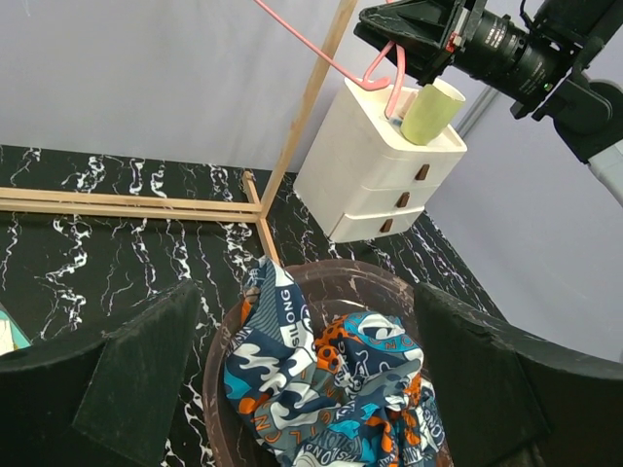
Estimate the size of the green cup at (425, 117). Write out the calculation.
Real size ~ 12.4 cm
Endpoints: (408, 140), (451, 86)
Apparent size = sqrt((451 - 408)**2 + (140 - 86)**2) = 69 px
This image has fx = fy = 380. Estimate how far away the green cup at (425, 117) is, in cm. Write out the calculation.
Depth = focal length * real size / apparent size = 380 * 12.4 / 69 = 68.3 cm
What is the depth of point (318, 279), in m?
0.599
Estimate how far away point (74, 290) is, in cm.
53.1
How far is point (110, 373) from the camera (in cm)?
8.1
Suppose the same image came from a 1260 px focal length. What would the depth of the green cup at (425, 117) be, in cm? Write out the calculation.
Depth = focal length * real size / apparent size = 1260 * 12.4 / 69 = 226.4 cm
